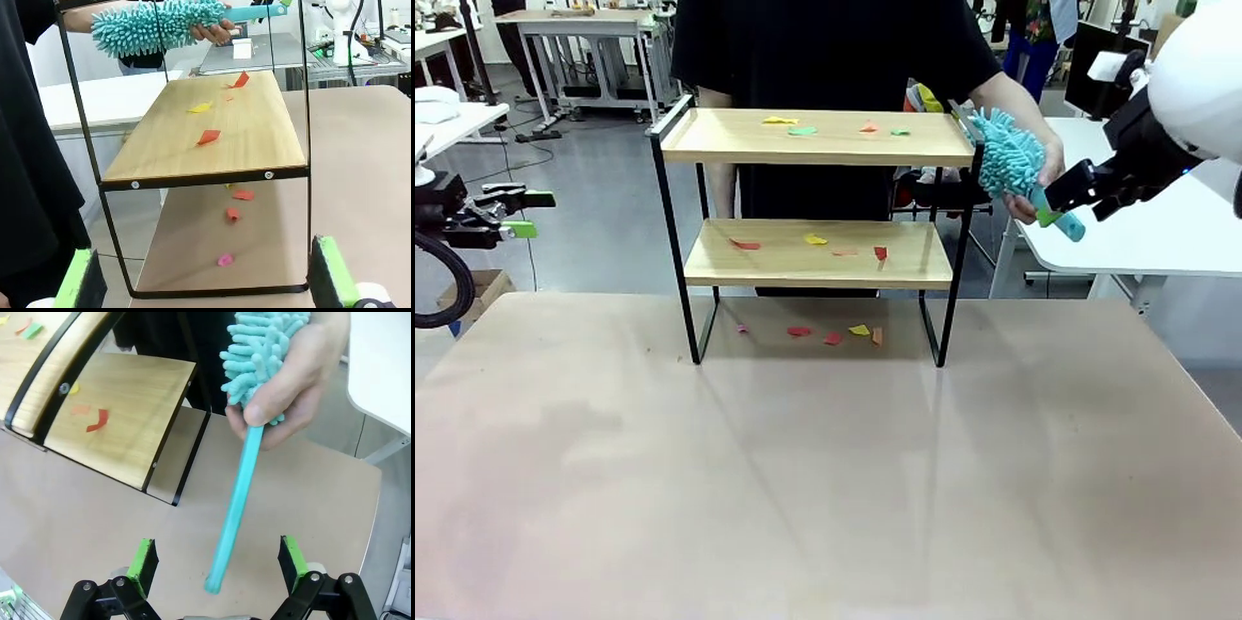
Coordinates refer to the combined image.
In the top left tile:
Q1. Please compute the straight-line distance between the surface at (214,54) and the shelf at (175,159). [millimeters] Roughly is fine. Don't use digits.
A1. one thousand nine hundred ninety-seven millimetres

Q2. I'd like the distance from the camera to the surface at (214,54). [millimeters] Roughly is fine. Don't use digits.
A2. two thousand two hundred ninety-one millimetres

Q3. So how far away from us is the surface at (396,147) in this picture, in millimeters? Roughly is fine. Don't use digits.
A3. seven hundred one millimetres

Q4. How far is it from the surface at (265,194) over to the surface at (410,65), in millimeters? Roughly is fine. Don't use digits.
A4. one thousand seven hundred sixty-two millimetres

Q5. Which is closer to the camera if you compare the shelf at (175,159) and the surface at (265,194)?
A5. the shelf at (175,159)

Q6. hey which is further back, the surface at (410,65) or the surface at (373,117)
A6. the surface at (410,65)

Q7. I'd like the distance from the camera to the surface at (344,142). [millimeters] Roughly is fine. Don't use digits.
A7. seven hundred fifty-three millimetres

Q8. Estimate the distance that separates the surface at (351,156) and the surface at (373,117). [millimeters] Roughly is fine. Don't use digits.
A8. two hundred sixteen millimetres

